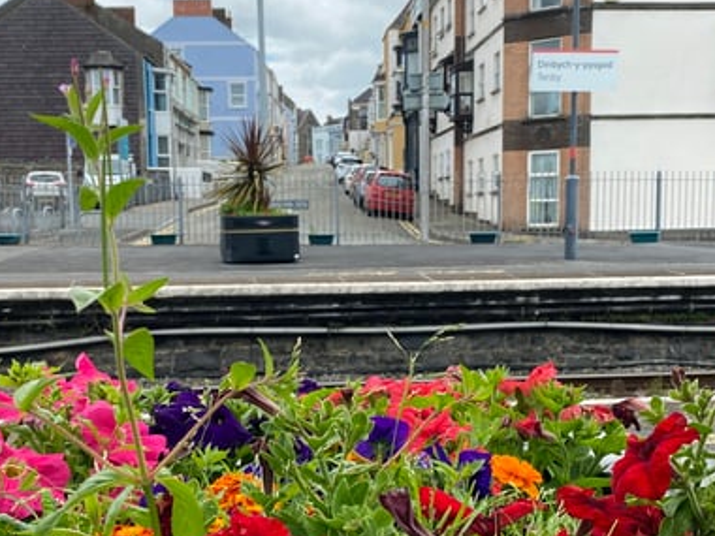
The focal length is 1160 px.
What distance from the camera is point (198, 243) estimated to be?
26.3m

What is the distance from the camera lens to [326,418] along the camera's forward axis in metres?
1.61

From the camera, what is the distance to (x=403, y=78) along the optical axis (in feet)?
149

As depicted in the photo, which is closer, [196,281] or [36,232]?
[196,281]

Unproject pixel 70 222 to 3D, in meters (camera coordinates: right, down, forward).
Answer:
(-8.07, -1.27, 32.38)

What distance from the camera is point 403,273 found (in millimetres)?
14169

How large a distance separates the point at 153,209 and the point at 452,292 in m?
28.1

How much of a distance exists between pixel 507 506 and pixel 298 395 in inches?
23.9

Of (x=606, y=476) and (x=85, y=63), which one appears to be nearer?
(x=606, y=476)

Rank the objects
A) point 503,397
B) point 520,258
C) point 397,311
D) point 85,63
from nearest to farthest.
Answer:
1. point 503,397
2. point 397,311
3. point 520,258
4. point 85,63

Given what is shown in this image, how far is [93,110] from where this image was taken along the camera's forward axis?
95 cm

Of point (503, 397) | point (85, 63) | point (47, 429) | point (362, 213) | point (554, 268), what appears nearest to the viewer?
point (47, 429)

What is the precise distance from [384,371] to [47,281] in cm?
479

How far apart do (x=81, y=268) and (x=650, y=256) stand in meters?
9.90

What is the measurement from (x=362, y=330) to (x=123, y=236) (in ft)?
60.1

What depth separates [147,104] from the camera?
5425cm

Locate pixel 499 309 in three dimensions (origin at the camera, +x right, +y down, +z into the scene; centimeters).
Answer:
(132, 39, 1076)

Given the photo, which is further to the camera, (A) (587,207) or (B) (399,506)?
(A) (587,207)

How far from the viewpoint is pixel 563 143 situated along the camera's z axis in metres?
30.7

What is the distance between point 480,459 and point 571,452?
337 millimetres

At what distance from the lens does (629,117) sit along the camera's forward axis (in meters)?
30.0

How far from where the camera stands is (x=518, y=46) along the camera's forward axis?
104 feet

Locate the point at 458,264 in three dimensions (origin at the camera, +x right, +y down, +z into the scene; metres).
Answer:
(1.50, -0.05, 17.36)
